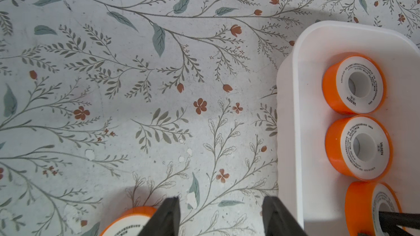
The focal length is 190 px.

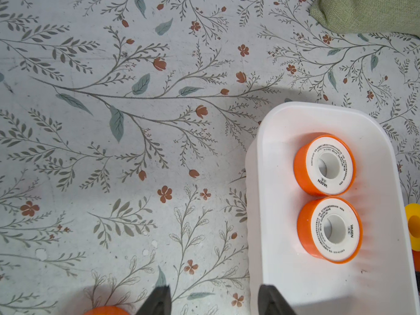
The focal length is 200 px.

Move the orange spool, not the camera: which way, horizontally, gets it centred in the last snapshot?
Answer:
Left
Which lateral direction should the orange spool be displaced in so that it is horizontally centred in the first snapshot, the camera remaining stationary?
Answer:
Left
